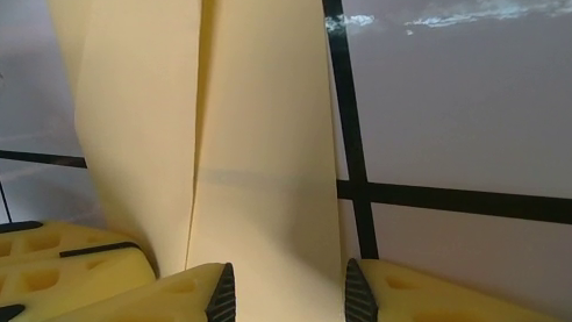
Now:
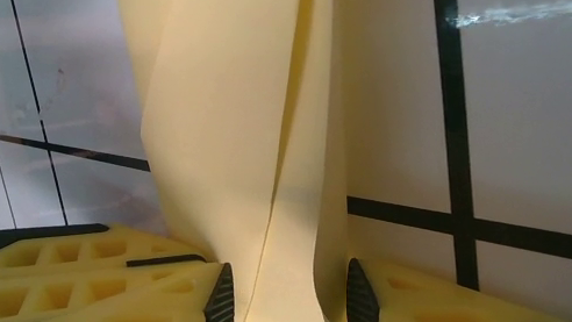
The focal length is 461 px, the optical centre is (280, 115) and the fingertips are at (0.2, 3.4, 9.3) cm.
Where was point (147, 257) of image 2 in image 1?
[80, 247]
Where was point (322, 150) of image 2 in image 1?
[237, 133]
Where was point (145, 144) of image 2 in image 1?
[80, 139]
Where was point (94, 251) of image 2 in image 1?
[27, 246]
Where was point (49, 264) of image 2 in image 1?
out of view
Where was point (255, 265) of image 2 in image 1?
[184, 249]
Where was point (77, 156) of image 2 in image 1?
[20, 160]
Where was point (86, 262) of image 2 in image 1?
[19, 256]
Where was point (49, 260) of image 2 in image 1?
out of view
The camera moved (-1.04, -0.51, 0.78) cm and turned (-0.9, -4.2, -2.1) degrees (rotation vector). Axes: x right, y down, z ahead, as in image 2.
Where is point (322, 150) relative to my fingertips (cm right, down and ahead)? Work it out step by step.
In image 1: (237, 133)
Lens distortion: small
With the camera's turn undone = (237, 133) rotated by (0.9, 4.2, 2.1) degrees = (270, 125)
Parallax in x = 270 − 322 = -52 px
Pixels from centre = 270 − 280 = -10 px
Depth = (focal length × move right − pixels from centre × move ahead) / parallax = (461 × (-1.04) − (-10) × 0.78) / (-52) = (-479.44 − (-7.8)) / (-52) = -471.64 / (-52) = 9.1 cm
Right of the camera = (x − centre x) × depth / focal length = (322 − 280) × 9.1 / 461 = 0.8 cm
Down from the camera = (y − centre y) × depth / focal length = (150 − 115) × 9.1 / 461 = 0.7 cm
Offset = (right, down, depth) − fingertips = (0.8, 0.7, 9.1) − (0.2, 3.4, 9.3) = (0.6, -2.7, -0.2) cm
Between the fingers? no
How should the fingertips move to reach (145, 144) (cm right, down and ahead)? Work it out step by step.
In image 1: (80, 139)
Lens distortion: small
With the camera's turn undone = (80, 139) rotated by (0.9, 4.2, 2.1) degrees = (118, 125)
Parallax in x = 118 − 145 = -27 px
Pixels from centre = 118 − 280 = -162 px
Depth = (focal length × move right − pixels from centre × move ahead) / parallax = (461 × (-1.04) − (-162) × 0.78) / (-27) = (-479.44 − (-126.36)) / (-27) = -353.08 / (-27) = 13.1 cm
Right of the camera = (x − centre x) × depth / focal length = (145 − 280) × 13.1 / 461 = -3.8 cm
Down from the camera = (y − centre y) × depth / focal length = (144 − 115) × 13.1 / 461 = 0.8 cm
Offset = (right, down, depth) − fingertips = (-3.8, 0.8, 13.1) − (0.2, 3.4, 9.3) = (-4.0, -2.6, 3.8) cm
Between the fingers? no
